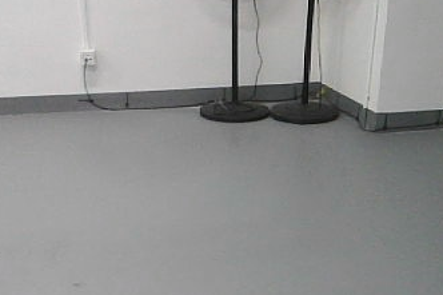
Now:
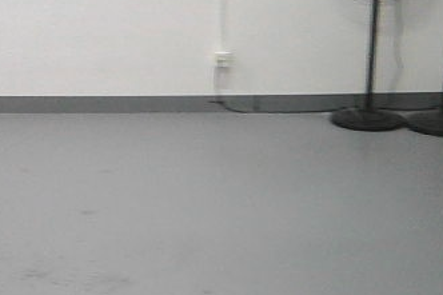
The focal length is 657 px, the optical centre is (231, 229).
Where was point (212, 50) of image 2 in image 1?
[78, 48]
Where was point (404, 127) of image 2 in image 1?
[269, 117]
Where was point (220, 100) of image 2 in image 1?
[91, 99]
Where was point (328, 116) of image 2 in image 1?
[198, 110]
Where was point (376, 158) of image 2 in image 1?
[244, 147]
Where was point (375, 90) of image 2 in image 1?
[240, 83]
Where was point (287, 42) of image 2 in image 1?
[152, 38]
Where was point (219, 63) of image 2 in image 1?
[86, 61]
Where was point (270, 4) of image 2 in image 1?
[131, 2]
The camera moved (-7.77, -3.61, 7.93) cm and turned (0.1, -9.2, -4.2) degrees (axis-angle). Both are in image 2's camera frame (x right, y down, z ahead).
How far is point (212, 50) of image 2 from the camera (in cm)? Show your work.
In image 1: (78, 48)
Lens distortion: small
With the camera's turn undone = (78, 48) rotated by (-0.1, 9.2, 4.2) degrees = (199, 47)
Shift in x = 199 - 212 = -13 px
Pixels from centre = 199 - 231 = -32 px
Depth = (focal length · move right - pixels from centre · move ahead) / shift = (657 · (-7.77) - (-32) · 7.93) / (-13) = (-5104.89 - (-253.76)) / (-13) = -4851.13 / (-13) = 373.2 cm
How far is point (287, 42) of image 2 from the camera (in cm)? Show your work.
In image 1: (152, 38)
Lens distortion: small
With the camera's turn undone = (152, 38) rotated by (-0.1, 9.2, 4.2) degrees = (272, 39)
Shift in x = 272 - 287 = -15 px
Pixels from centre = 272 - 231 = 41 px
Depth = (focal length · move right - pixels from centre · move ahead) / shift = (657 · (-7.77) - 41 · 7.93) / (-15) = (-5104.89 - 325.13) / (-15) = -5430.02 / (-15) = 362.0 cm
